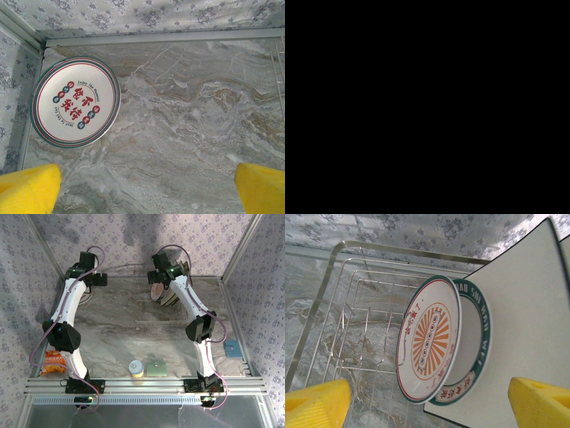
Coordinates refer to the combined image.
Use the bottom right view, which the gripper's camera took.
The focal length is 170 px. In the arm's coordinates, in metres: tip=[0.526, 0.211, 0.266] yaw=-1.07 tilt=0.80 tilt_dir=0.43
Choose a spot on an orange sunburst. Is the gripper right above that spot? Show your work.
Orange sunburst: at (428, 341)
Going straight down, the gripper lands at: (422, 386)
Gap right in the image ~ 0.009 m
Gap up in the image ~ 0.061 m
Image right, in the arm's axes = (cos(yaw), sin(yaw)) = (cos(-1.07), sin(-1.07)) = (0.480, -0.877)
Image up, in the arm's axes = (-sin(yaw), cos(yaw)) = (0.877, 0.480)
Move = gap right * image right + gap up * image up = 0.009 * (0.480, -0.877) + 0.061 * (0.877, 0.480) = (0.058, 0.021) m
Target = tip + move = (0.526, 0.211) + (0.058, 0.021) = (0.584, 0.232) m
Length of the move = sqrt(0.058**2 + 0.021**2) = 0.062 m
Lined up (within 0.02 m)? 0.062 >= 0.02, so no
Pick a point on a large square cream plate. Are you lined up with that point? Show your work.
Large square cream plate: at (525, 321)
Going straight down, the gripper lands at: (422, 386)
Gap right in the image ~ 0.103 m
Gap up in the image ~ 0.060 m
Image right, in the arm's axes = (cos(yaw), sin(yaw)) = (cos(-1.07), sin(-1.07)) = (0.480, -0.877)
Image up, in the arm's axes = (-sin(yaw), cos(yaw)) = (0.877, 0.480)
Move = gap right * image right + gap up * image up = 0.103 * (0.480, -0.877) + 0.060 * (0.877, 0.480) = (0.102, -0.062) m
Target = tip + move = (0.526, 0.211) + (0.102, -0.062) = (0.628, 0.149) m
Length of the move = sqrt(0.102**2 + (-0.062)**2) = 0.119 m
Lined up (within 0.02 m)? 0.119 >= 0.02, so no
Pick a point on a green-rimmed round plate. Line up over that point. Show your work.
Green-rimmed round plate: at (474, 343)
Going straight down, the gripper lands at: (422, 386)
Gap right in the image ~ 0.063 m
Gap up in the image ~ 0.048 m
Image right, in the arm's axes = (cos(yaw), sin(yaw)) = (cos(-1.07), sin(-1.07)) = (0.480, -0.877)
Image up, in the arm's axes = (-sin(yaw), cos(yaw)) = (0.877, 0.480)
Move = gap right * image right + gap up * image up = 0.063 * (0.480, -0.877) + 0.048 * (0.877, 0.480) = (0.072, -0.032) m
Target = tip + move = (0.526, 0.211) + (0.072, -0.032) = (0.598, 0.179) m
Length of the move = sqrt(0.072**2 + (-0.032)**2) = 0.079 m
Lined up before moving (within 0.02 m)? 0.079 >= 0.02, so no
